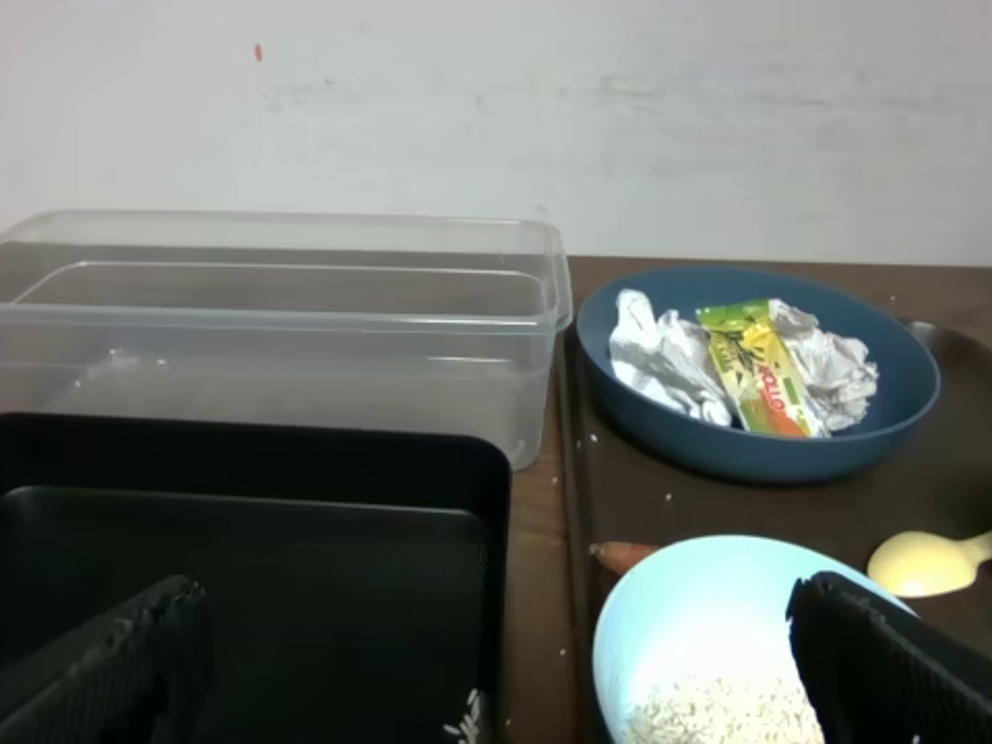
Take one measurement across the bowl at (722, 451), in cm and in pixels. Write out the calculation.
True size ≈ 19.3 cm
Edge pixels: (585, 352), (935, 402)
Apparent size = √((935 − 585)² + (402 − 352)²) = 354 px
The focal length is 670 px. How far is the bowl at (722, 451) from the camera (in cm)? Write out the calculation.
Depth = focal length × true size ÷ apparent size = 670 × 19.3 ÷ 354 = 36.5 cm
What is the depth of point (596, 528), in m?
0.332
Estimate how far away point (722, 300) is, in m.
0.477
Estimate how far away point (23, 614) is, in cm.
28.0
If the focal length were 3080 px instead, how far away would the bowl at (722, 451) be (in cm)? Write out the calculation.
Depth = focal length × true size ÷ apparent size = 3080 × 19.3 ÷ 354 = 167.9 cm
